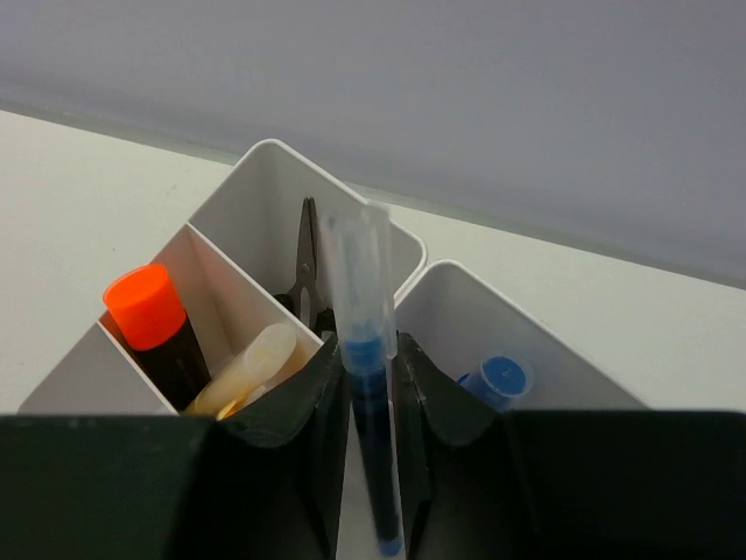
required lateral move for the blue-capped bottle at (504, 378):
Right.
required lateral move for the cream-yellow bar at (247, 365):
Left.
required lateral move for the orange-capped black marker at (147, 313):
Left.
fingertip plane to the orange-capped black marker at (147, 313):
0.03 m.
